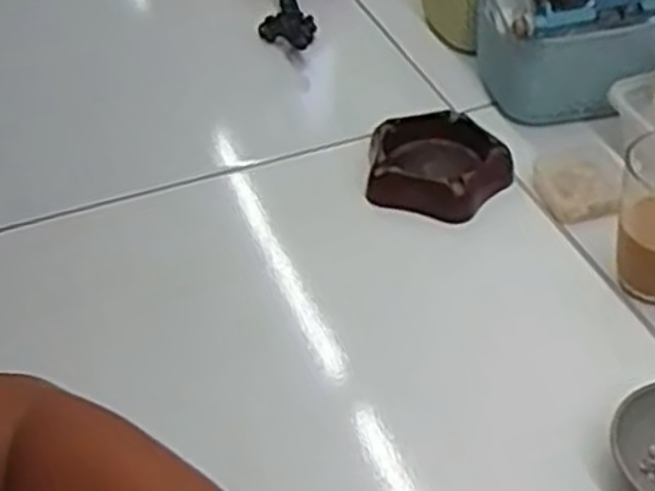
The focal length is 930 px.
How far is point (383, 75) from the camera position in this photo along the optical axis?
108.4 cm

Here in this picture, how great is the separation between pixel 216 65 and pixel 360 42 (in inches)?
10.75

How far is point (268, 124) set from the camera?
51.41 inches

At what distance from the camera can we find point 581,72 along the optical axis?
27.27 inches

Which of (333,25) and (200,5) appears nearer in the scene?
(333,25)

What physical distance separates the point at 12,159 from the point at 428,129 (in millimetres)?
1014

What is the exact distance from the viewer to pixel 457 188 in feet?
2.135

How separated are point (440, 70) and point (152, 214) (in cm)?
47.8

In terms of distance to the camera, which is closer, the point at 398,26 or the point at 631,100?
the point at 631,100

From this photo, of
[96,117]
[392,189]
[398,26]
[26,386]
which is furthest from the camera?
[96,117]

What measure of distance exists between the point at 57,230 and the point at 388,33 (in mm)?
481

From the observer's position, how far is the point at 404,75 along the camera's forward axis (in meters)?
1.074

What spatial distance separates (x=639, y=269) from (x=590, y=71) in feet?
0.575

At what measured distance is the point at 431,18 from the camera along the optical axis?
85.7 cm

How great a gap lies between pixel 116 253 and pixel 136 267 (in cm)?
2.1

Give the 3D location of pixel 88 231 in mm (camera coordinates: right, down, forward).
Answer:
(-179, -10, 689)

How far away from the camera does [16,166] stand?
1526 millimetres

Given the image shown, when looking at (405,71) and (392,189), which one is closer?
(392,189)

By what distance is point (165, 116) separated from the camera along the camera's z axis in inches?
53.86

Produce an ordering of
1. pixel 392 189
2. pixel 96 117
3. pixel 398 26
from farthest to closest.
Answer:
pixel 96 117 → pixel 398 26 → pixel 392 189

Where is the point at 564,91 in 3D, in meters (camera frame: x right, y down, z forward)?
(0.177, -0.115, 0.702)

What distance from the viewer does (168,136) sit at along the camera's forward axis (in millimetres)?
1403

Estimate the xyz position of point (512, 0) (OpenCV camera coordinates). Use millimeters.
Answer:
(151, -200, 764)
